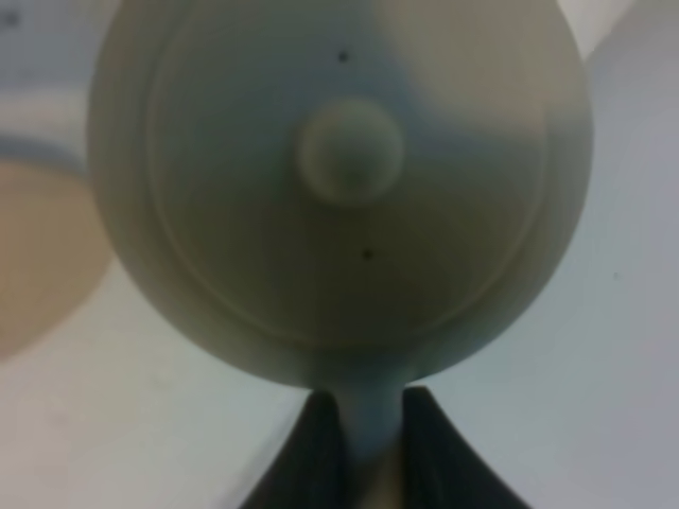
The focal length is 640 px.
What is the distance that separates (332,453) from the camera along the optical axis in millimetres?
95

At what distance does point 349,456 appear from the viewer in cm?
10.6

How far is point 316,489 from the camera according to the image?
0.276 ft

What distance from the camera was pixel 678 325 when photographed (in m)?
0.381

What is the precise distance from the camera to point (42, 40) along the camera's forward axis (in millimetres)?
175

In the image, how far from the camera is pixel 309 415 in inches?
4.15
